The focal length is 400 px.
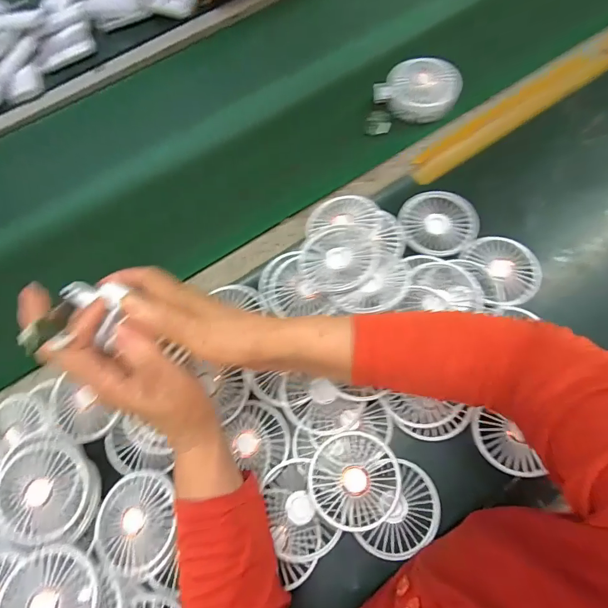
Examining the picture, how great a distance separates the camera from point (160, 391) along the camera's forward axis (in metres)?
0.29

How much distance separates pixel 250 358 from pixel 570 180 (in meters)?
0.47

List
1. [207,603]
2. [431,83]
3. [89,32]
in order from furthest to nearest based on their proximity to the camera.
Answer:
[89,32], [431,83], [207,603]

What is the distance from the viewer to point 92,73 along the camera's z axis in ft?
2.26

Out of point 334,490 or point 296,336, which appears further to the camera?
point 334,490

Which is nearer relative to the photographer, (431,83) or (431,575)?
(431,575)

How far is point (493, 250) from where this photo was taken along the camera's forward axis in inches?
18.74

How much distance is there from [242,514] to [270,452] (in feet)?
0.31

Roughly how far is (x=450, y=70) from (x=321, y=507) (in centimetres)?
56.8

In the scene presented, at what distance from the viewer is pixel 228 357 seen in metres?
0.29

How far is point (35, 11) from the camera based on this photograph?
700mm

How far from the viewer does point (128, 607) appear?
37.5 centimetres

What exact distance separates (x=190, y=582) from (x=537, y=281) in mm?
458

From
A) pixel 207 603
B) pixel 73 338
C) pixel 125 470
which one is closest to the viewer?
pixel 73 338

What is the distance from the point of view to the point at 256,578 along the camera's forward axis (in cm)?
33.2

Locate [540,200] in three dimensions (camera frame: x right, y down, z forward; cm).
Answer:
(31.0, -13.5, 51.3)

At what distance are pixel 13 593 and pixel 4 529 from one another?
0.06 meters

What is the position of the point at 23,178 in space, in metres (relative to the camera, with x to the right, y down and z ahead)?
(-0.424, -0.190, 0.618)

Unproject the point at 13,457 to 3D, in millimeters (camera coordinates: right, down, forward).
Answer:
(-294, 156, 416)

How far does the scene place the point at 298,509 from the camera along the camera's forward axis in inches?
15.60

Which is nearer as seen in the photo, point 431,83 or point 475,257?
point 475,257

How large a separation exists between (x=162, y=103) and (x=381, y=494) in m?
0.67

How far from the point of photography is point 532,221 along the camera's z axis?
514mm
